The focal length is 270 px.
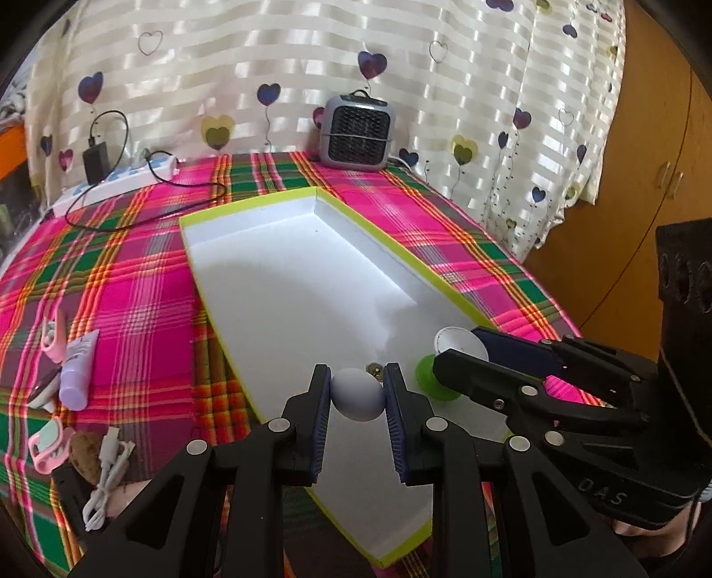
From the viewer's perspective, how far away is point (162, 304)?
0.574ft

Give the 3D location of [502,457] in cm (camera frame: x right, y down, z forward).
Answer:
(4.3, 4.5, 6.3)

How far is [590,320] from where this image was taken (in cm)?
71.3

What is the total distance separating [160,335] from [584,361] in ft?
0.867

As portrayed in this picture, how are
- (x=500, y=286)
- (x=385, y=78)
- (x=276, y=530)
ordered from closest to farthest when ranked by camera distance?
(x=276, y=530), (x=500, y=286), (x=385, y=78)

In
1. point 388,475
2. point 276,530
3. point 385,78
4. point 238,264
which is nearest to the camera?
point 276,530

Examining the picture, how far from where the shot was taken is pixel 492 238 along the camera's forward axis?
34.7cm

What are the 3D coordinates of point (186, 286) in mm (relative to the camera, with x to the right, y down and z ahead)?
(-136, -13, 191)

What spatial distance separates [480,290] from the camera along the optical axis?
0.252 meters

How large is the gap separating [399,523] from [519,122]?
859 mm

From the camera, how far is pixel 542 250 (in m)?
0.797

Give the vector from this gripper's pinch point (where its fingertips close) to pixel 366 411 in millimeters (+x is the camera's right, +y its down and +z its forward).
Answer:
(5, 9, -25)

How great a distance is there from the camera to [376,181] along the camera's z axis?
1.375ft

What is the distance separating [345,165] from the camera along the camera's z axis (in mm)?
416

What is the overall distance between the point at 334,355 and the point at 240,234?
15.9 centimetres

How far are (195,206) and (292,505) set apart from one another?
0.313 metres

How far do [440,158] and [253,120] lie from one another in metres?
0.416

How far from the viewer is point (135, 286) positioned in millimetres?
180

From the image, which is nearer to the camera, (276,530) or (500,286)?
(276,530)

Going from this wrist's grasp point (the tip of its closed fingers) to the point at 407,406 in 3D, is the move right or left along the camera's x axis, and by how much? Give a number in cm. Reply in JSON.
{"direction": "right", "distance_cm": 1.8}

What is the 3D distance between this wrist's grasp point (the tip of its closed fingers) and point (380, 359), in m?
0.050

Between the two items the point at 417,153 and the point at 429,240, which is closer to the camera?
the point at 429,240

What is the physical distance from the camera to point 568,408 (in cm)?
7.3

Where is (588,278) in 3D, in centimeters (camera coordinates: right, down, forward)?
(79.7, -8.3, 69.2)

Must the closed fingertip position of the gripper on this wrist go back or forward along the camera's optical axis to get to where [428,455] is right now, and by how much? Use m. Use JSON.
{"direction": "back", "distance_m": 0.062}

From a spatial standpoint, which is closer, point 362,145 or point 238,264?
point 238,264
